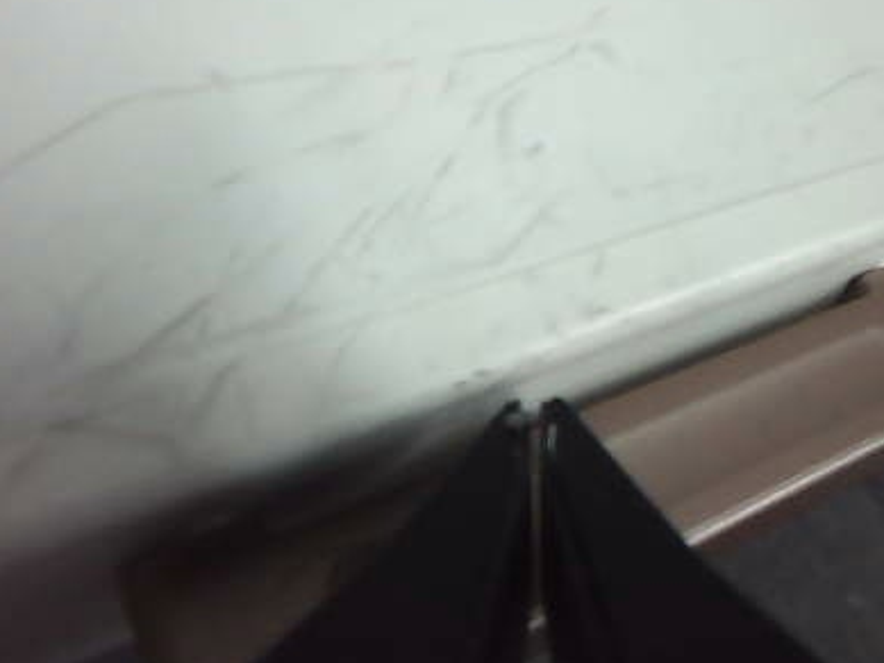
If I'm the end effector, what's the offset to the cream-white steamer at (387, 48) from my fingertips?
Left 2.5 cm, then up 3.4 cm, then forward 5.4 cm.
